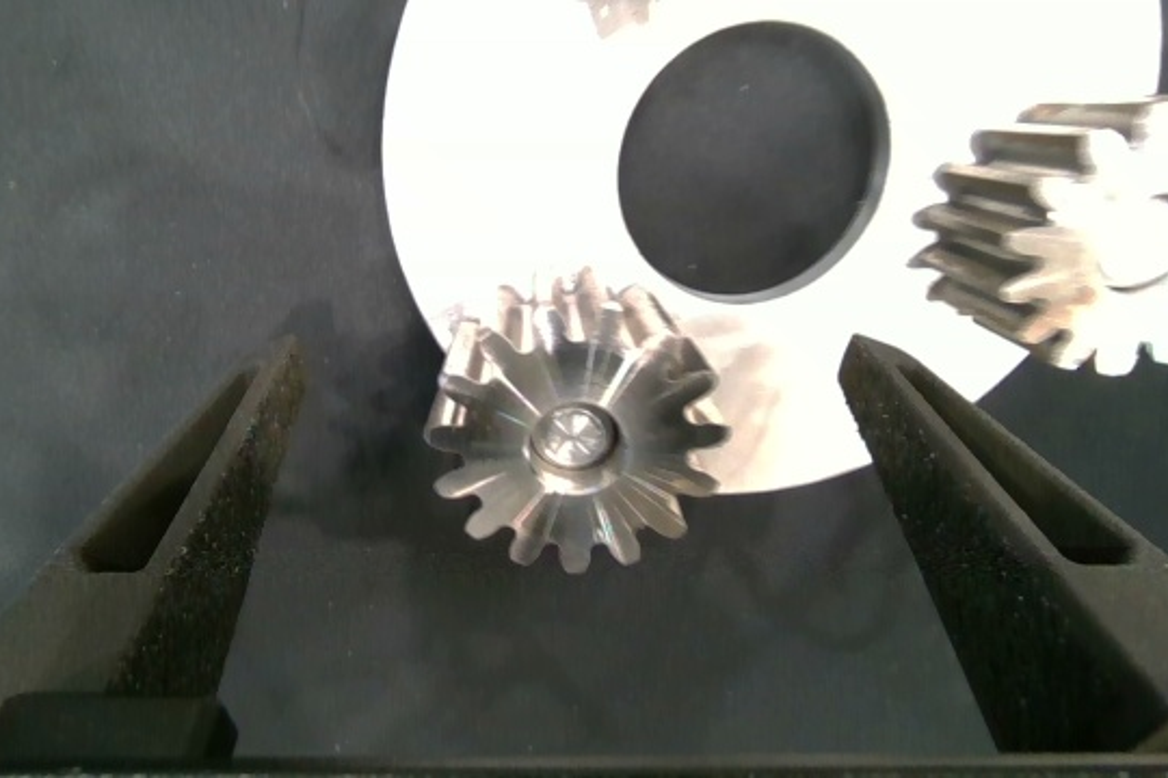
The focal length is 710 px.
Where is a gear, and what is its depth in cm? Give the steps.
Position in the image: (572, 413)
Edges: (445, 451), (706, 396)
Size in pixels = sqrt((706 - 445)^2 + (451 - 396)^2) = 267 px
Real size: about 4.0 cm
Distance from the camera = focal length * real size / size in pixels = 710 * 4.0 / 267 = 10.6 cm
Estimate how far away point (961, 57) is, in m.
0.121
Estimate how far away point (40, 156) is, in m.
0.144
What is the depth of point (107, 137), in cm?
14.2
